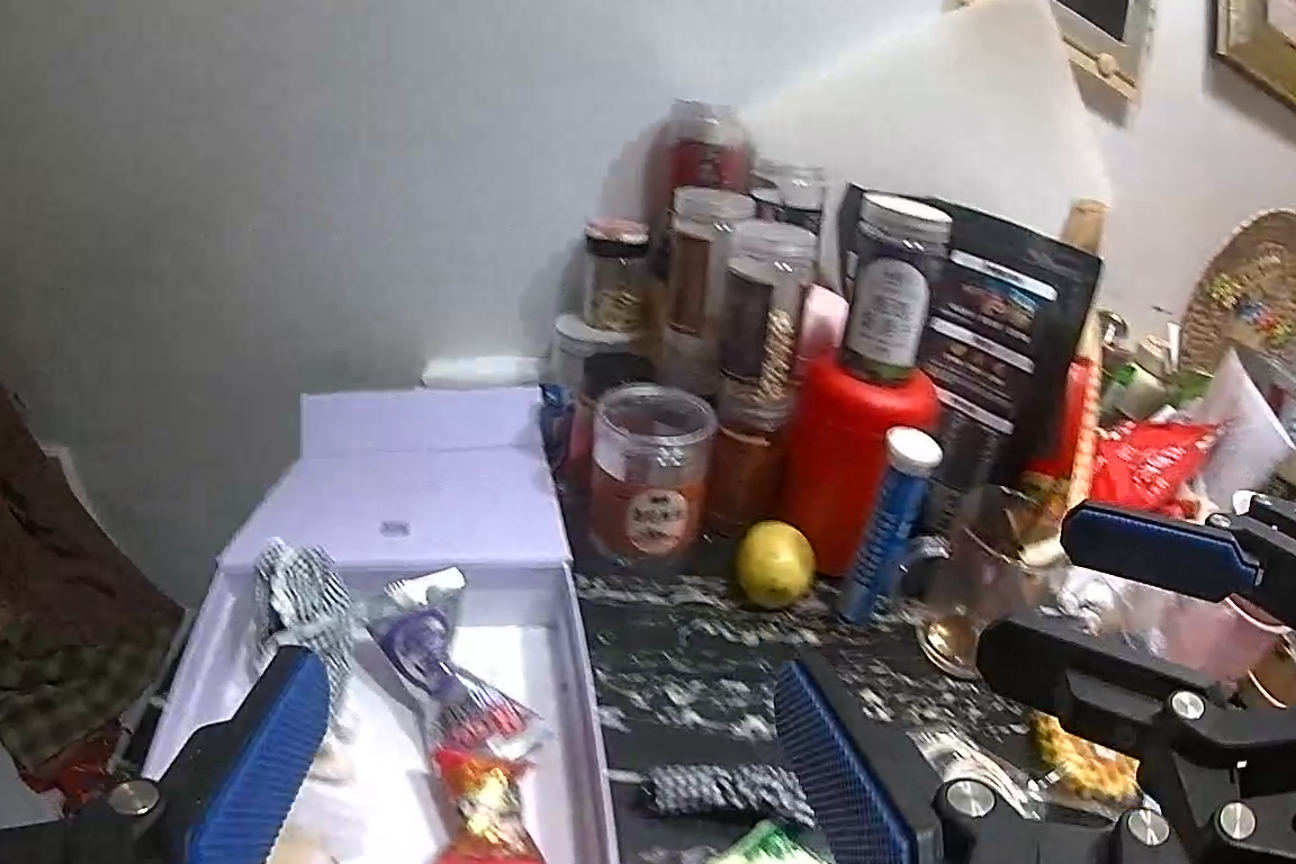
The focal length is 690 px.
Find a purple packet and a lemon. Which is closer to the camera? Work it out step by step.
Purple packet: pixel (424, 648), depth ≈ 36.6 cm
Lemon: pixel (775, 564), depth ≈ 44.1 cm
Compare the depths: 36.6 < 44.1
Closer to the camera: purple packet
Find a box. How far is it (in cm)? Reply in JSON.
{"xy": [594, 792], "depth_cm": 30.5}
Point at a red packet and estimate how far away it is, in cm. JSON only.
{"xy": [486, 806], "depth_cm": 30.4}
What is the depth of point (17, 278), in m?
0.652
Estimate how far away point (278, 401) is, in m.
0.727
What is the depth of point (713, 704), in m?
0.397
